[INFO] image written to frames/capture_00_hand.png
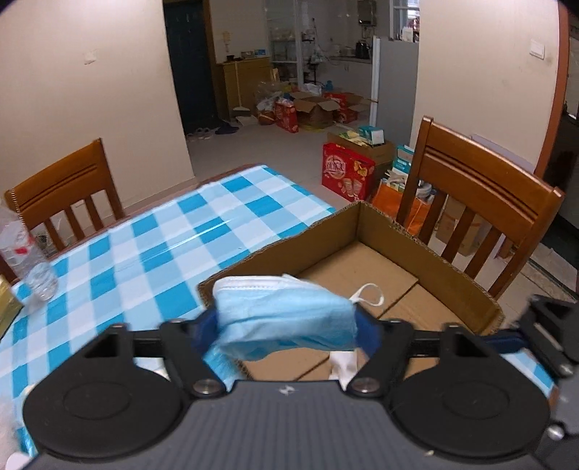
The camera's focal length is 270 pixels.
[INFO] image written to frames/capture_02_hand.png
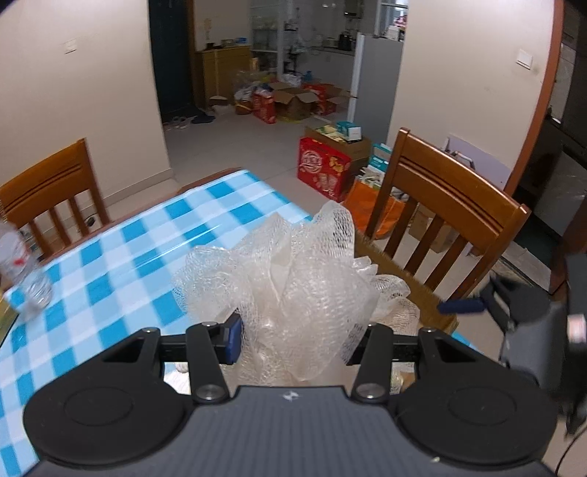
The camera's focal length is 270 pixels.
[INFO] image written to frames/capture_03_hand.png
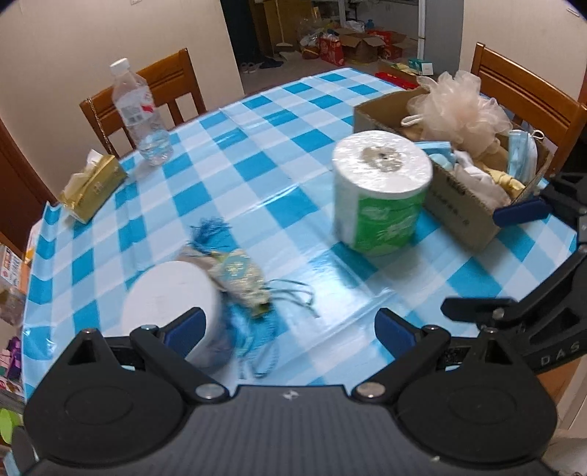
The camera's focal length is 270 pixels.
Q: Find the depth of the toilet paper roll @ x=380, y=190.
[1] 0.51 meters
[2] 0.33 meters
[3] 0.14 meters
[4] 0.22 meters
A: [4]
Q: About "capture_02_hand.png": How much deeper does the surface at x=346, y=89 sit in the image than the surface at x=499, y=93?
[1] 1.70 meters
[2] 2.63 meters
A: [2]
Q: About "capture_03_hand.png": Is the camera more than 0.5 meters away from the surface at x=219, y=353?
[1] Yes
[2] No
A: [2]
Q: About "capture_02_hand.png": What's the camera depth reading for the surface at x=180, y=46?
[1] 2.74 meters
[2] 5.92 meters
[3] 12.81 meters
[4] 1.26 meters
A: [1]
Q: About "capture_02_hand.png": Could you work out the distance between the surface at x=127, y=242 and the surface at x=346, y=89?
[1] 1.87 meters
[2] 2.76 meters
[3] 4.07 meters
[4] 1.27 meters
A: [3]
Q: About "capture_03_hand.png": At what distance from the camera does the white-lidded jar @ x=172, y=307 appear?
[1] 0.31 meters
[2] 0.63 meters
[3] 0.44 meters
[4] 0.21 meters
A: [4]
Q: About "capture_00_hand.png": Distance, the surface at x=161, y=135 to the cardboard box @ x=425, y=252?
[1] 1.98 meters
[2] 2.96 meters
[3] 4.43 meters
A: [1]
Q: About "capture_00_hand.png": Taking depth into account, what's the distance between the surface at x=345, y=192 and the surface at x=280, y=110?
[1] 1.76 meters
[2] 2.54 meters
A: [1]
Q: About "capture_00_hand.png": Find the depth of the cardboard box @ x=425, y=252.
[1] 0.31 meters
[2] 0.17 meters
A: [1]
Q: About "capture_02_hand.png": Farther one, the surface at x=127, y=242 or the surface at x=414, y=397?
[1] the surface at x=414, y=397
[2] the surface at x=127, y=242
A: [2]
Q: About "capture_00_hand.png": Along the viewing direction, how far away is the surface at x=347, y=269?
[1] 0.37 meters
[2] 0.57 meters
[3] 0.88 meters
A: [1]
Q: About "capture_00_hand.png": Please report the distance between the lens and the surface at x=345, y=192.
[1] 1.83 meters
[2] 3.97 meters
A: [1]
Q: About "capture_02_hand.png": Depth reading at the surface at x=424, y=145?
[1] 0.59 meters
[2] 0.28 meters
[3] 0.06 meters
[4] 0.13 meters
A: [1]
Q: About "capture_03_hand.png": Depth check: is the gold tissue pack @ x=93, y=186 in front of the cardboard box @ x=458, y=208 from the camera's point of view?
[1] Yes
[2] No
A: [2]
